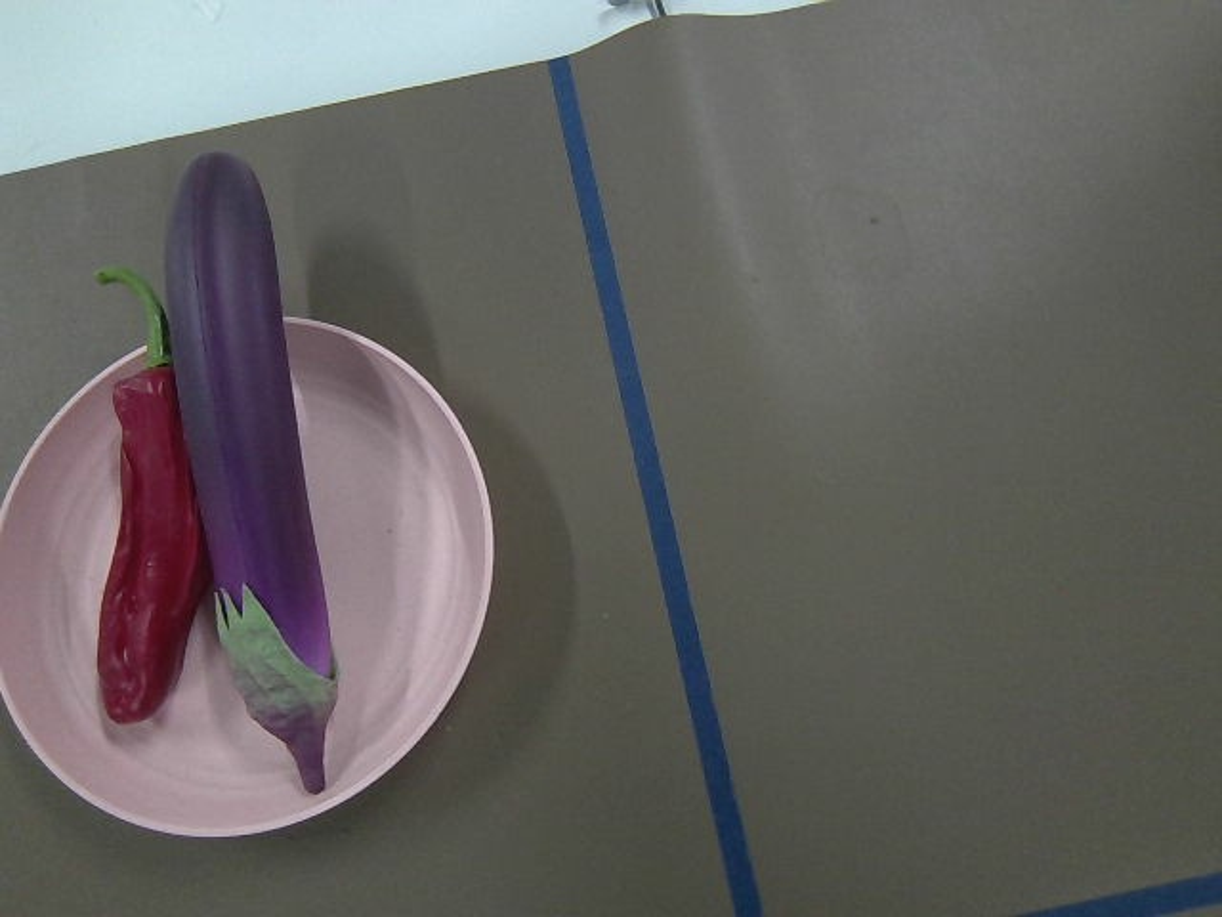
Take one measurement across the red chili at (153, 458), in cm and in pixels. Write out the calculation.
True size ≈ 16.6 cm
Endpoints: (153, 295), (153, 711)
Apparent size = 711 - 295 = 416 px
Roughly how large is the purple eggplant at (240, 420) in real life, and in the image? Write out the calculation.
True size ≈ 23.4 cm
Endpoints: (202, 156), (289, 750)
Apparent size = √((289 - 202)² + (750 - 156)²) = 600 px
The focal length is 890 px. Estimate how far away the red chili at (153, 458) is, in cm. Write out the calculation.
Distance from the camera = focal length × true size / apparent size = 890 × 16.6 / 416 = 35.5 cm
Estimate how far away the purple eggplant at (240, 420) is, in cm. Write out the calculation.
Distance from the camera = focal length × true size / apparent size = 890 × 23.4 / 600 = 34.7 cm
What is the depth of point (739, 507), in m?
0.36
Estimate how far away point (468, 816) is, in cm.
34.2
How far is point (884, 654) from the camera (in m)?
0.35
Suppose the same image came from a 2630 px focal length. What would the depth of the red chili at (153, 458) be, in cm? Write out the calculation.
Distance from the camera = focal length × true size / apparent size = 2630 × 16.6 / 416 = 104.9 cm
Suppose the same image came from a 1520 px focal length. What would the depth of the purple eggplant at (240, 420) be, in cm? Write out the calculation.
Distance from the camera = focal length × true size / apparent size = 1520 × 23.4 / 600 = 59.3 cm
